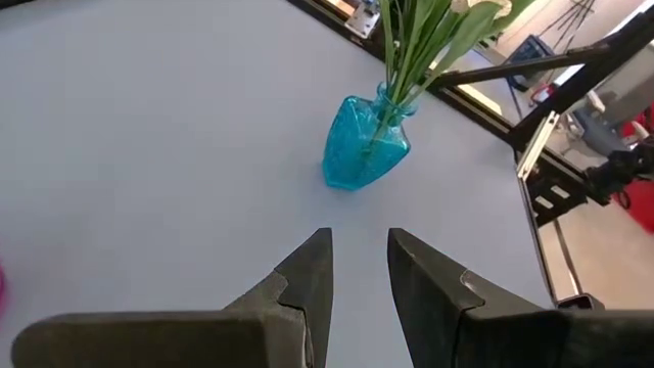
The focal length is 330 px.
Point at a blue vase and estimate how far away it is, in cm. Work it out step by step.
Location: (369, 146)
Edge pixels: (331, 129), (410, 145)
Apparent span = √((410 - 331)² + (145 - 129)²) = 81 px
Real span ≈ 8.8 cm
Depth = focal length · real span / apparent span = 330 · 8.8 / 81 = 35.9 cm
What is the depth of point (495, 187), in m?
0.583
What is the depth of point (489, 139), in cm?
70.3
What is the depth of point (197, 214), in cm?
29.5
